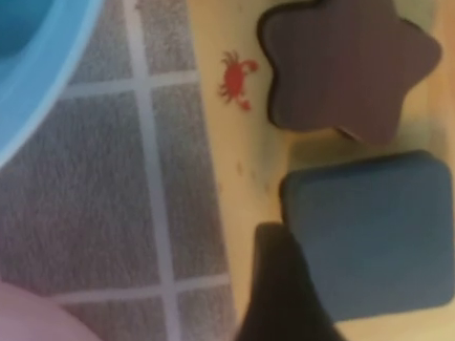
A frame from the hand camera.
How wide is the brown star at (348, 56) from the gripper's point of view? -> 3.4 cm
